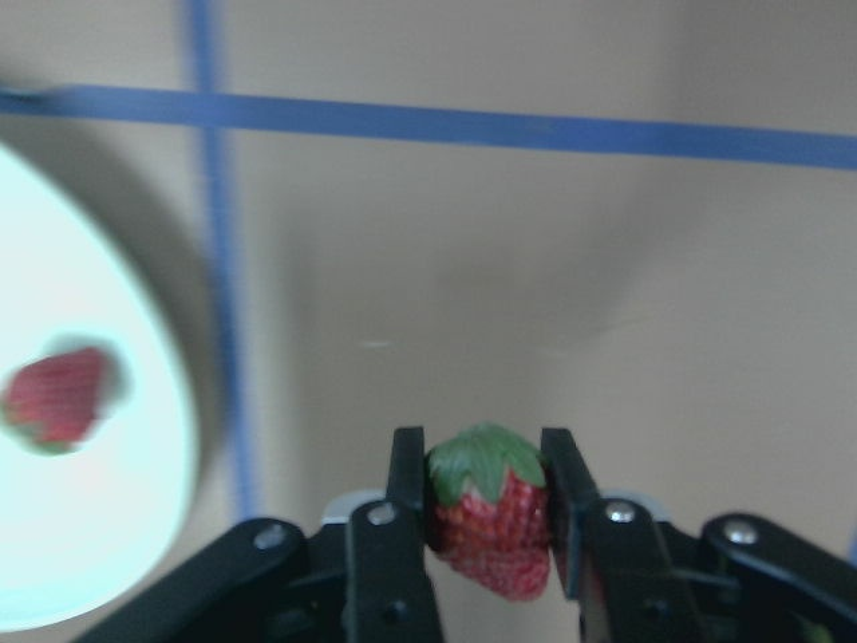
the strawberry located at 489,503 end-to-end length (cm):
4
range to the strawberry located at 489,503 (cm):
12
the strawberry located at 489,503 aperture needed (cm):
2
